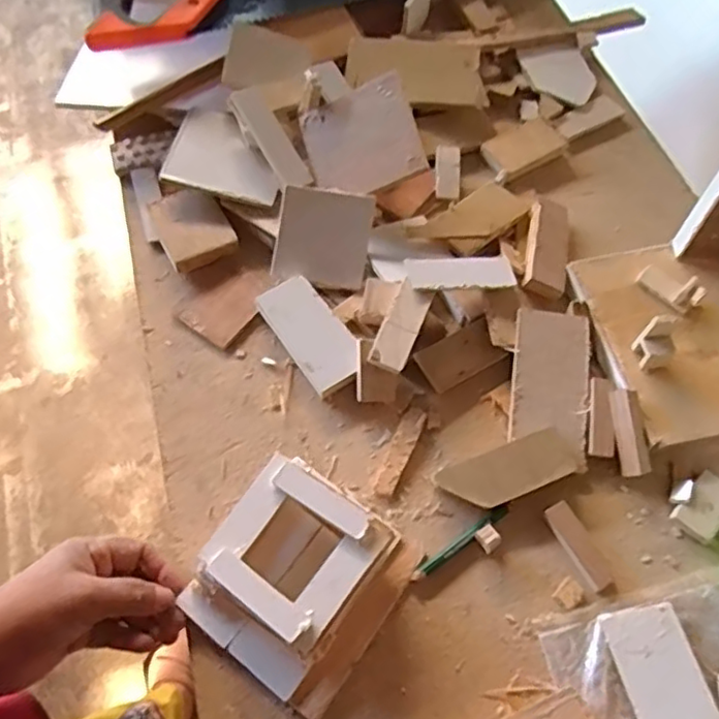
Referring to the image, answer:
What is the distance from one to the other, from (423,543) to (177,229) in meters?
0.34

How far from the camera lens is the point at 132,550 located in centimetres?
44.5

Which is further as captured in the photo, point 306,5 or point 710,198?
point 306,5

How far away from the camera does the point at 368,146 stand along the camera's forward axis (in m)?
0.57

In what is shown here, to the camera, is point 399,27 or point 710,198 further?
point 399,27

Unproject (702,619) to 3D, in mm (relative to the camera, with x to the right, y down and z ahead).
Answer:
(235, 178, 441)

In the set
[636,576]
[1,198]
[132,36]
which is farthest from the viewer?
[1,198]

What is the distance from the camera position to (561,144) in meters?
0.65

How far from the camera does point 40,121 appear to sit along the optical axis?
6.311 feet

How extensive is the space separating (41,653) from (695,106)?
1.08 metres

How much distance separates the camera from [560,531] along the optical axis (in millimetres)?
462

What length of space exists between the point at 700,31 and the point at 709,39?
20 mm

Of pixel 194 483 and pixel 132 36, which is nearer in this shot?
pixel 194 483

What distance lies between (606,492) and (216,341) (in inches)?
13.08

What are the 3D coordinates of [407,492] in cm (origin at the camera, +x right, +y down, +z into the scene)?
(3.6, 9.9, 48.3)

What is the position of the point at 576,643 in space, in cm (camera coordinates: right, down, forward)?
(14.6, 19.1, 43.4)

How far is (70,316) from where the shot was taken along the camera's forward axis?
1595 mm

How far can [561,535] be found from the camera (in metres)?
0.46

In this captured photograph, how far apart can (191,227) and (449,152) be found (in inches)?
10.07

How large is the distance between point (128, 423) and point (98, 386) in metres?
0.14

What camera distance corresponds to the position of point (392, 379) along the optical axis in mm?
517

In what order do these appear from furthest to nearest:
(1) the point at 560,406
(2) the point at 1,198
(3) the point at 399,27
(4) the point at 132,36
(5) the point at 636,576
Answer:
(2) the point at 1,198 → (3) the point at 399,27 → (4) the point at 132,36 → (1) the point at 560,406 → (5) the point at 636,576

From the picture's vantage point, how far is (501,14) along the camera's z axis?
0.74m
